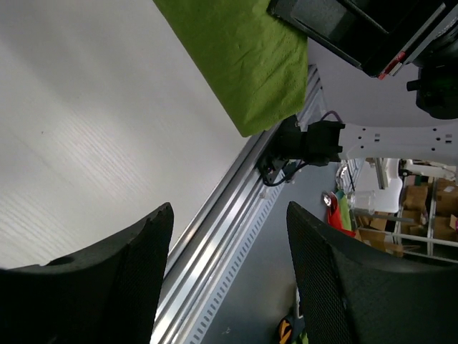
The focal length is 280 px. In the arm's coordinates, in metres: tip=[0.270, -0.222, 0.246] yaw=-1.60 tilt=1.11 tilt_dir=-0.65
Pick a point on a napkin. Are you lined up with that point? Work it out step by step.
Napkin: at (243, 57)
Going straight down, the gripper lands at: (63, 180)
Error right in the picture ≈ 0.010 m
Error up in the picture ≈ 0.077 m
Picture right, in the arm's axes = (cos(yaw), sin(yaw)) = (cos(-1.60), sin(-1.60)) = (-0.029, -1.000)
Picture up, in the arm's axes = (-sin(yaw), cos(yaw)) = (1.000, -0.029)
Move = error right · picture right + error up · picture up = 0.010 · (-0.029, -1.000) + 0.077 · (1.000, -0.029) = (0.077, -0.012) m
Goal = tip + move = (0.270, -0.222) + (0.077, -0.012) = (0.347, -0.234) m
Distance to move = √(0.077² + (-0.012)²) = 0.078 m
Lined up (within 0.02 m)? 0.078 ≥ 0.02, so no
